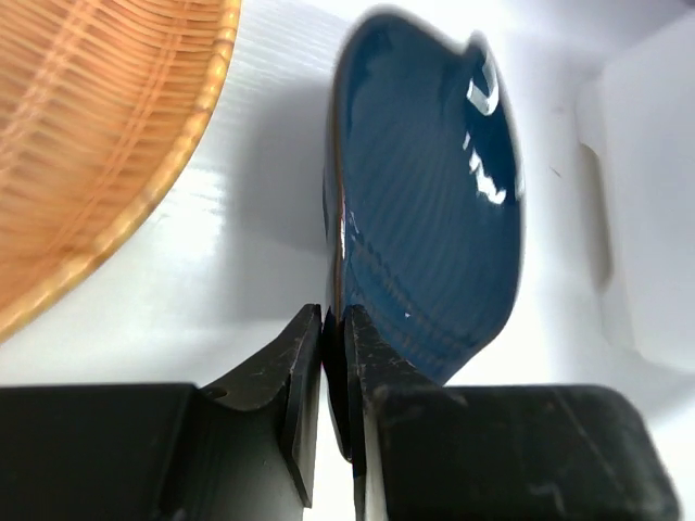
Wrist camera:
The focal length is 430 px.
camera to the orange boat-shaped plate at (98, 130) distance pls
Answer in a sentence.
I'd say 15.4 cm.
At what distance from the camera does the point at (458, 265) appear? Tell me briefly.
About 18.7 cm from the camera.
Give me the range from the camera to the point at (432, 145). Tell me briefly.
Roughly 18.6 cm from the viewpoint.
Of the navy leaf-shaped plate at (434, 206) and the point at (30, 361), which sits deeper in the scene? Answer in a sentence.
I'd go with the navy leaf-shaped plate at (434, 206).
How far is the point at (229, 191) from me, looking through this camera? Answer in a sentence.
I'd say 18.4 cm.
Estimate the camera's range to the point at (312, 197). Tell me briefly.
Approximately 20.5 cm.
